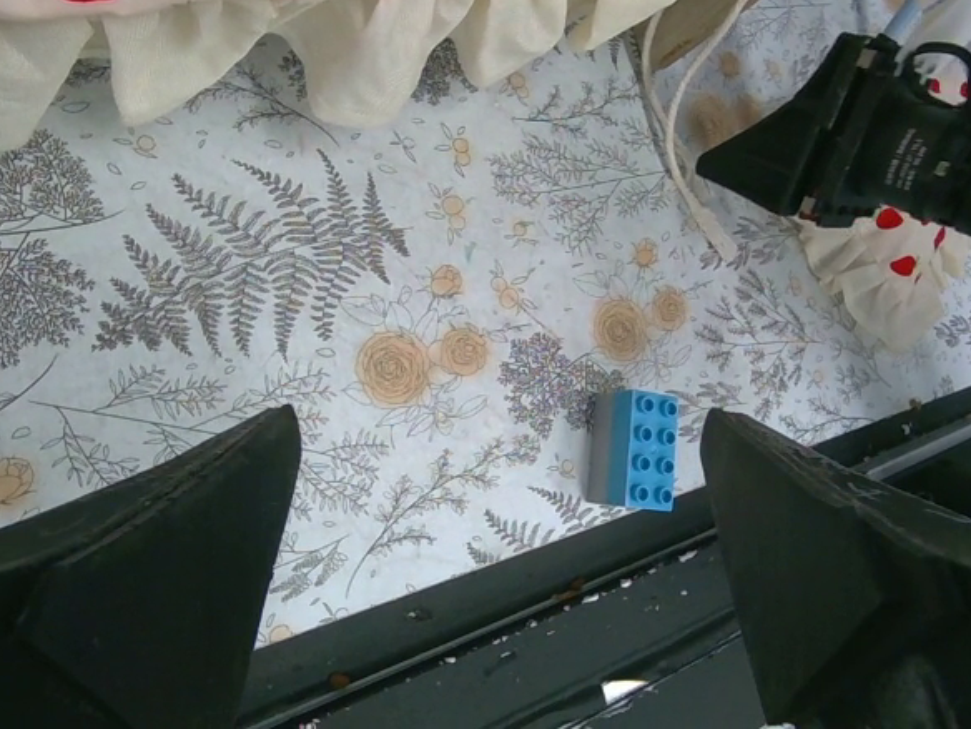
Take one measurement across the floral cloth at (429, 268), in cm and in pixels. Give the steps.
Real size ≈ 28.3 cm
Endpoints: (429, 67), (429, 585)
Size in pixels = 585 - 67 = 518 px
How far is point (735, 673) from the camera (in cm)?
44.2
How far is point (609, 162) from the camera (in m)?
0.457
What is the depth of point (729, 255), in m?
0.490
